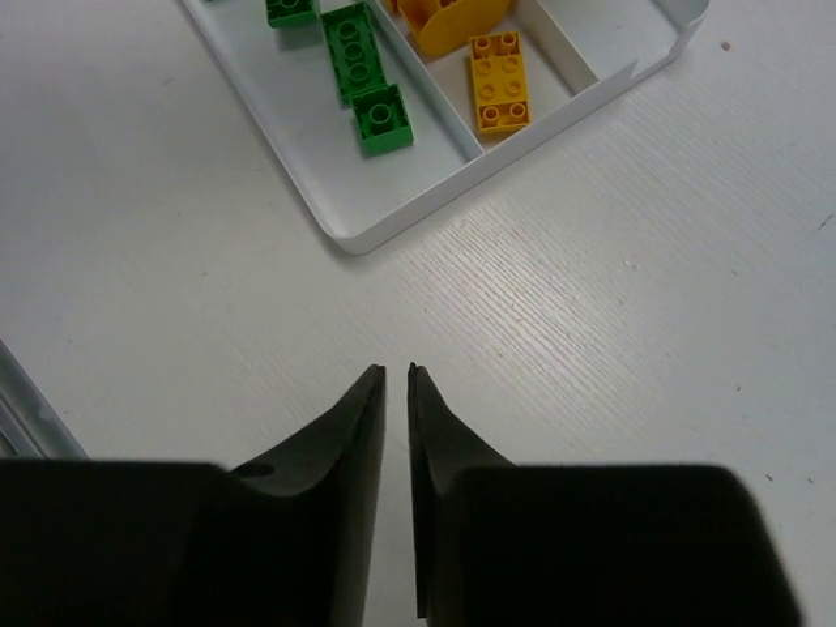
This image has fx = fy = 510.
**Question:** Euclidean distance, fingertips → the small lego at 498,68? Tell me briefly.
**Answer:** Looks like 0.245 meters.

